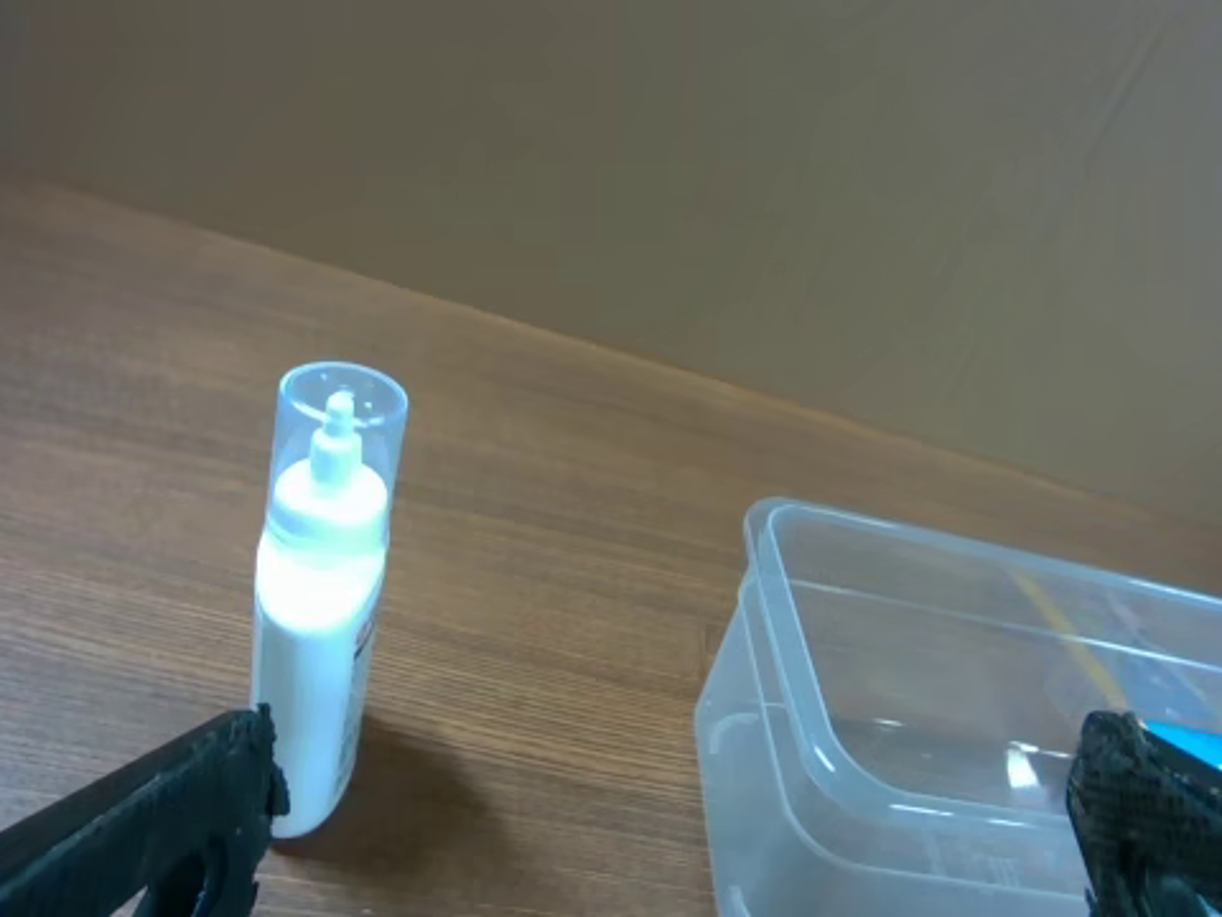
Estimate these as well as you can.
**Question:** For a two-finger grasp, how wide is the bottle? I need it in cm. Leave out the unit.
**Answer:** 2.8

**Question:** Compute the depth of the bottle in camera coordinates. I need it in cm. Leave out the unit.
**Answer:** 19.8

